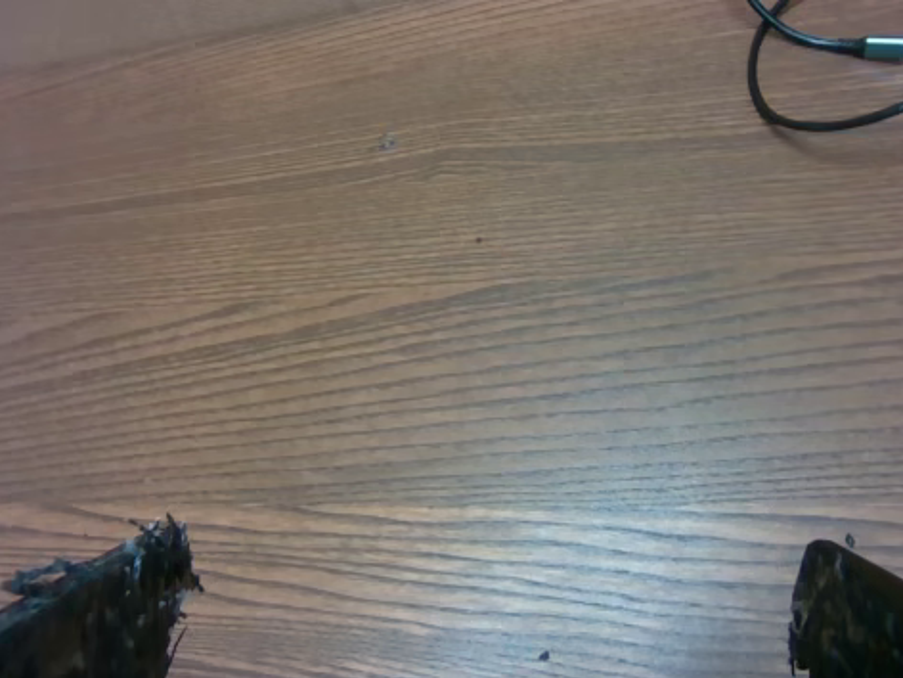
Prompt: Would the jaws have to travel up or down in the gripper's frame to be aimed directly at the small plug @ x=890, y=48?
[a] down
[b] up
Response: [b] up

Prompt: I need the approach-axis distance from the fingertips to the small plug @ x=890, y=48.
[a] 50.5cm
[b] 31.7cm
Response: [b] 31.7cm

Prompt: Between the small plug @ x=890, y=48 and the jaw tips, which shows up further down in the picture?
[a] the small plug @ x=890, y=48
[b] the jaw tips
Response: [b] the jaw tips

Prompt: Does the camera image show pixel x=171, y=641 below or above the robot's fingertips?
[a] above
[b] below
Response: [b] below

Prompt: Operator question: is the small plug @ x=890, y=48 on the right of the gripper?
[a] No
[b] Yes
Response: [b] Yes

